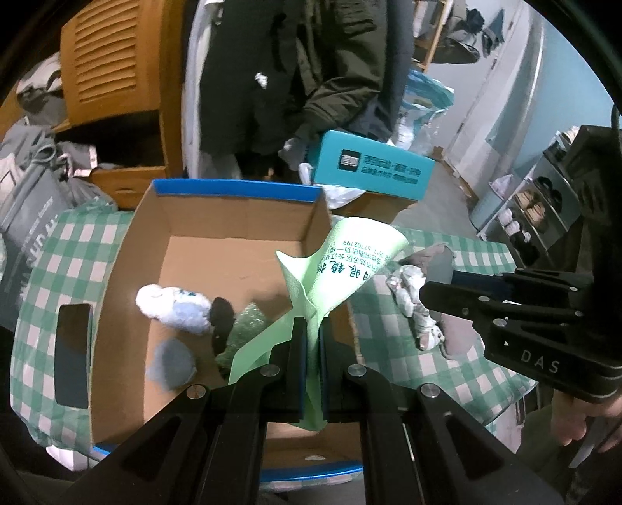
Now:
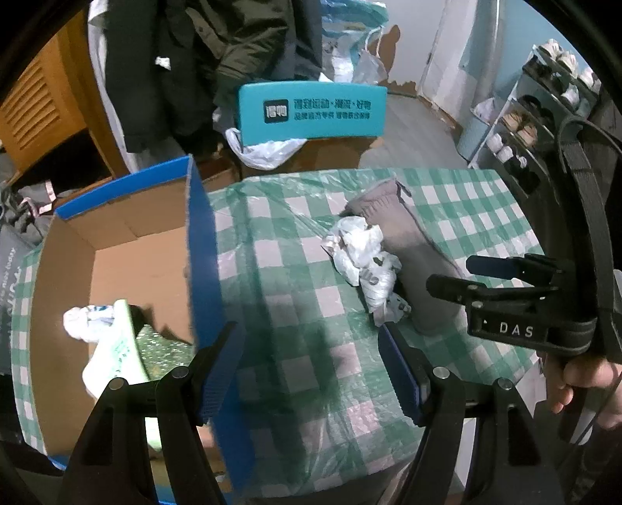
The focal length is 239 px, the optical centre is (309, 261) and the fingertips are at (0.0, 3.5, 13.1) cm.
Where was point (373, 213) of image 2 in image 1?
[427, 266]
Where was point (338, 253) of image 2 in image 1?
[400, 290]
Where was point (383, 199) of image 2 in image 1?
[436, 257]
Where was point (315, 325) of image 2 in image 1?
[382, 341]
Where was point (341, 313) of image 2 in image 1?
[398, 335]
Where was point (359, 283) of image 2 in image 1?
[412, 315]
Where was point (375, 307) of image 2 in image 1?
[423, 333]
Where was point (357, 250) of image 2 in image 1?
[416, 290]
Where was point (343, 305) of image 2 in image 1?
[399, 330]
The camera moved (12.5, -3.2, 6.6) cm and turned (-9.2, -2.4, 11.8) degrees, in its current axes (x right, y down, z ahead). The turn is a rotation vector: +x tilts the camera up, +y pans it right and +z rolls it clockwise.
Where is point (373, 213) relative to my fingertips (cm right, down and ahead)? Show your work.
Match in image 1: (427, 266)
Lens distortion: too large to triangulate
Depth ≈ 28.0 cm
Right of the camera ≈ 7.7 cm
Down from the camera ≈ -5.8 cm
Offset = (right, down, depth) − fingertips = (7.7, -5.8, 28.0) − (0.0, 3.5, 13.1) = (7.7, -9.3, 14.9) cm
If I closed now, would that point be between the fingertips? no
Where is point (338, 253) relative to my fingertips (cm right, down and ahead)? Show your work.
Match in image 1: (400, 290)
Lens distortion: too large to triangulate
Depth ≈ 28.3 cm
Right of the camera = (x − centre x) × depth ÷ focal length = (338 − 309) × 28.3 ÷ 239 = 3.4 cm
Down from the camera = (y − centre y) × depth ÷ focal length = (253 − 261) × 28.3 ÷ 239 = -0.9 cm
Offset = (right, down, depth) − fingertips = (3.4, -0.9, 28.3) − (0.0, 3.5, 13.1) = (3.4, -4.4, 15.2) cm
If I closed now, would that point be between the fingertips? no
